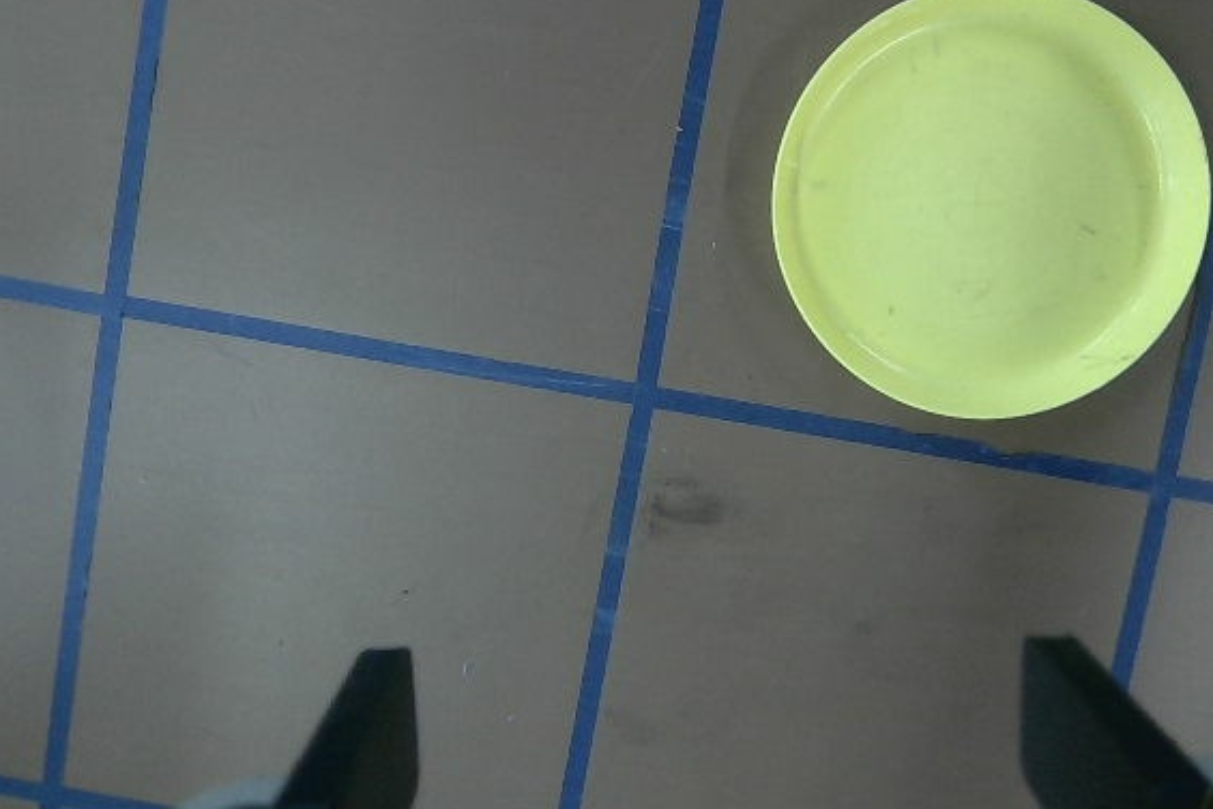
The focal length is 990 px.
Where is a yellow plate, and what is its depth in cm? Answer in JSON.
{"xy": [988, 200], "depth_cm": 43.1}
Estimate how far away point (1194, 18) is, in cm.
42.5
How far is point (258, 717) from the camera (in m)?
0.461
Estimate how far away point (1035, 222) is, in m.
0.431
